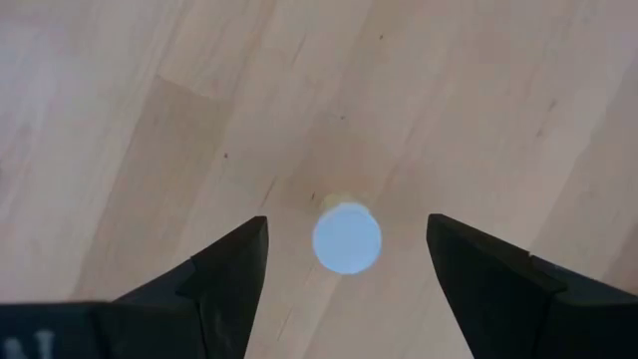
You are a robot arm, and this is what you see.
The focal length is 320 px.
[request] What distance is the surface at [491, 213] from the camera at? I need it in cm. Round it. Reply in plain English.
[reply] In camera coordinates, the surface at [491, 213] has a depth of 18 cm.
[request] Is the surface at [386, 87] or the white-capped bottle located at [347, 237] the nearer one? Reply in plain English.
[reply] Of the surface at [386, 87] and the white-capped bottle located at [347, 237], the shallower in depth is the white-capped bottle located at [347, 237].
[request] How far does the camera sit from the surface at [467, 17]? I need it in cm. Round it. Reply in plain English.
[reply] From where the picture was taken, the surface at [467, 17] is about 17 cm away.
[request] Give me the depth of the surface at [287, 257]. I need it in cm. Round it. Reply in plain English.
[reply] The surface at [287, 257] has a depth from the camera of 19 cm.
